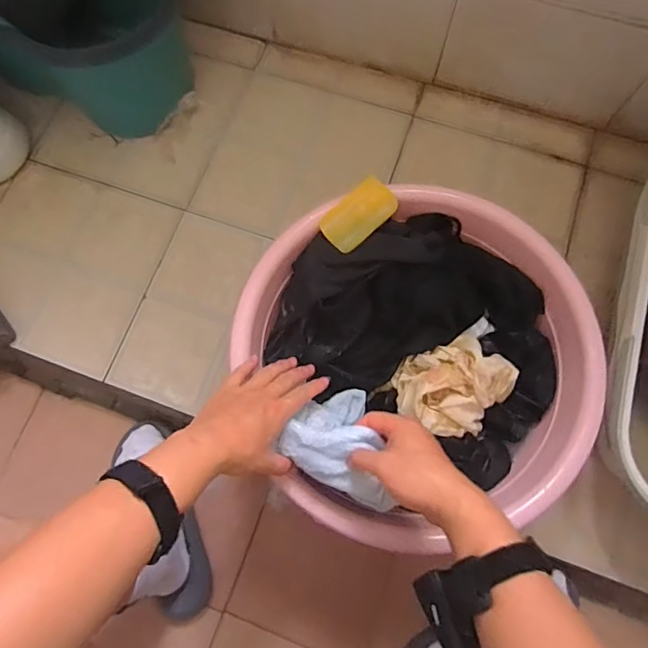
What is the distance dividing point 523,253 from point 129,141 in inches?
25.49

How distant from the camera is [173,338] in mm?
744

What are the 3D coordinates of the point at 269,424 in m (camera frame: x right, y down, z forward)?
(-0.051, 0.092, 0.455)

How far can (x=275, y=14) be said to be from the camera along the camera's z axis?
819 mm

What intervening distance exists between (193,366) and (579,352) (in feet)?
1.699

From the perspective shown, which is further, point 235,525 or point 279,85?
point 279,85

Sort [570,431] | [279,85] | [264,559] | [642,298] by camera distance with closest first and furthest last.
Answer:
[570,431], [642,298], [264,559], [279,85]

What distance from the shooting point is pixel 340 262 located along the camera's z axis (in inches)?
22.14

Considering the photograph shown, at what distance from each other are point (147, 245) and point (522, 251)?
0.552m

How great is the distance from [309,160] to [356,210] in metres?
0.274

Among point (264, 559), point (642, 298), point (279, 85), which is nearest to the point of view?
point (642, 298)

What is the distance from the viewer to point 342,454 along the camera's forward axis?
18.70 inches

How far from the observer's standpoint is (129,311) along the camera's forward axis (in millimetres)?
746

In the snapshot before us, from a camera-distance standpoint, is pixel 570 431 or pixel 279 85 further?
pixel 279 85

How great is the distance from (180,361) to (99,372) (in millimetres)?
120

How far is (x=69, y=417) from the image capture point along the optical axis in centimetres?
77.9

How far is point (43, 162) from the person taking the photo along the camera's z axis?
783mm

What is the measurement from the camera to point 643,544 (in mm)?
656

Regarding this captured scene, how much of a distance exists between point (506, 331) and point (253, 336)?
1.028 ft

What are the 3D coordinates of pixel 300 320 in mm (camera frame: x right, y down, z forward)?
(-28, -5, 579)

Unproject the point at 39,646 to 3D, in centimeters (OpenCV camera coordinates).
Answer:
(-15.6, 17.5, 26.9)

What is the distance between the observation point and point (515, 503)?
1.773 feet

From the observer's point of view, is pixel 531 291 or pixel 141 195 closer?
pixel 531 291
